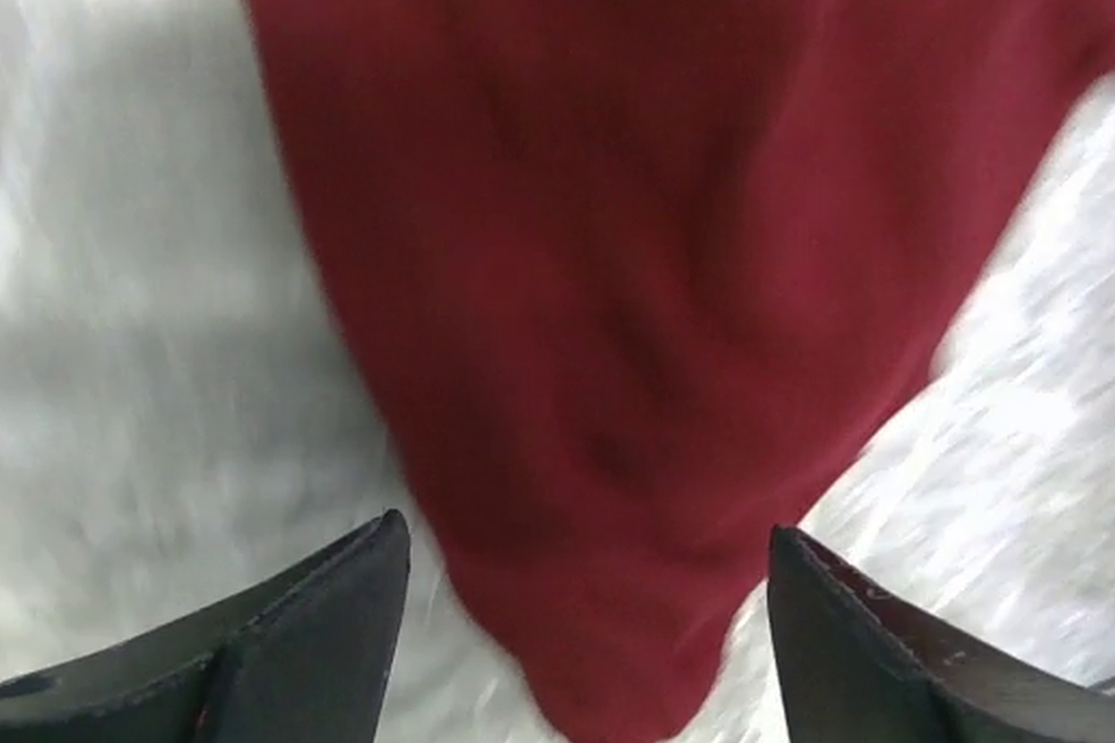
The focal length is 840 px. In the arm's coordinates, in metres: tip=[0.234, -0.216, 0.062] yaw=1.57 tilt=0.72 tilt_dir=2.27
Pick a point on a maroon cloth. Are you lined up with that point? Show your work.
Maroon cloth: pixel (660, 190)
Where the gripper would land if it went straight down: (468, 441)
Error right in the picture ≈ 0.049 m
Error up in the picture ≈ 0.051 m
Picture right, in the arm's axes = (cos(yaw), sin(yaw)) = (cos(1.57), sin(1.57)) = (0.001, 1.000)
Picture up, in the arm's axes = (-sin(yaw), cos(yaw)) = (-1.000, 0.001)
Move = error right * picture right + error up * picture up = 0.049 * (0.001, 1.000) + 0.051 * (-1.000, 0.001) = (-0.051, 0.049) m
New position = tip + move = (0.234, -0.216) + (-0.051, 0.049) = (0.183, -0.167) m
Length of the move = sqrt((-0.051)^2 + 0.049^2) = 0.071 m
Lined up (within 0.02 m)? 0.071 >= 0.02, so no
